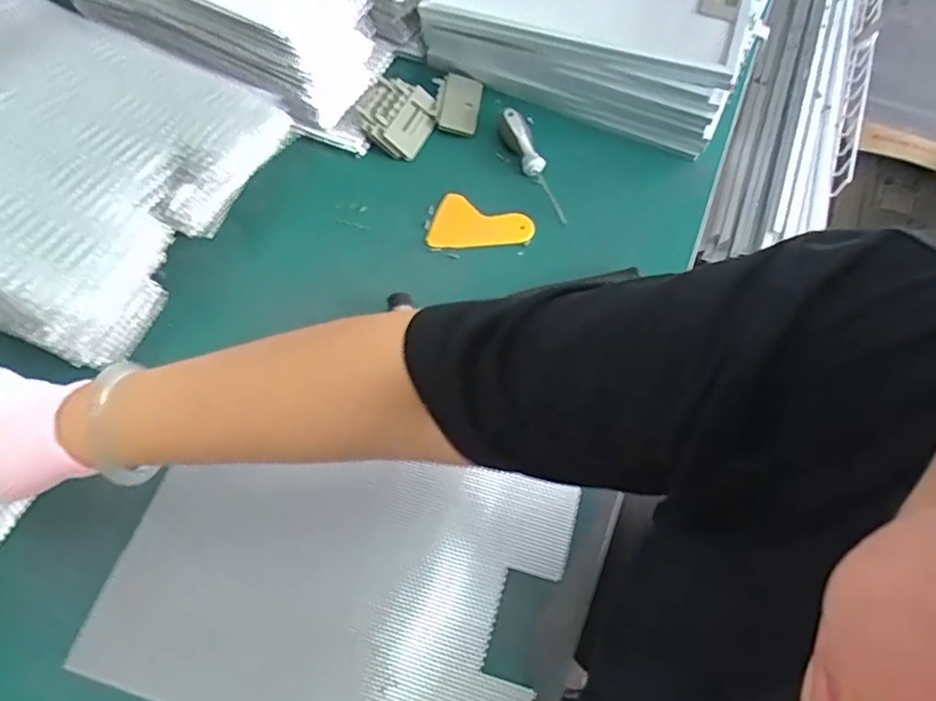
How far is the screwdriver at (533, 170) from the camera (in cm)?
68.1
